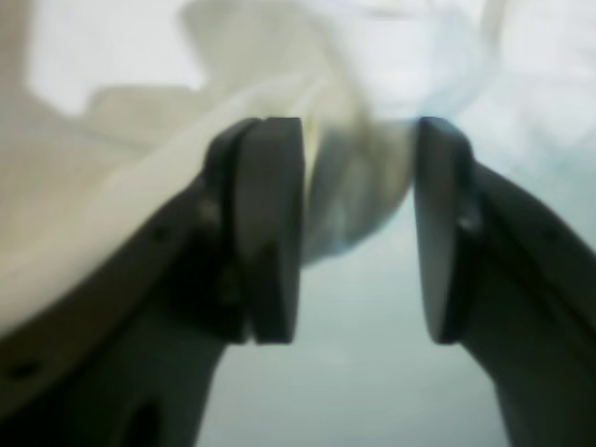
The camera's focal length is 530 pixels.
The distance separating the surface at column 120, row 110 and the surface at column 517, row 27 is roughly 16 cm.
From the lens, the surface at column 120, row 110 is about 18 cm away.
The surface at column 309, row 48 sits 18 cm from the camera.
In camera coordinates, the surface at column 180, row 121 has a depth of 19 cm.
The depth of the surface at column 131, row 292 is 8 cm.
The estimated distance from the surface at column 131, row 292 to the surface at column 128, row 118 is 12 cm.
